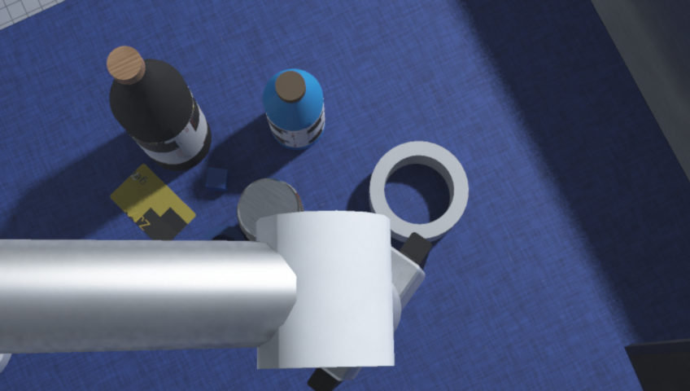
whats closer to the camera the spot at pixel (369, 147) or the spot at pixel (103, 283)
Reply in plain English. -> The spot at pixel (103, 283) is closest.
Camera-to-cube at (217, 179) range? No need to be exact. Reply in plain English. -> 119 centimetres, roughly.
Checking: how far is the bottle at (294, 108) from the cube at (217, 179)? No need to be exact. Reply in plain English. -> It's about 16 centimetres.
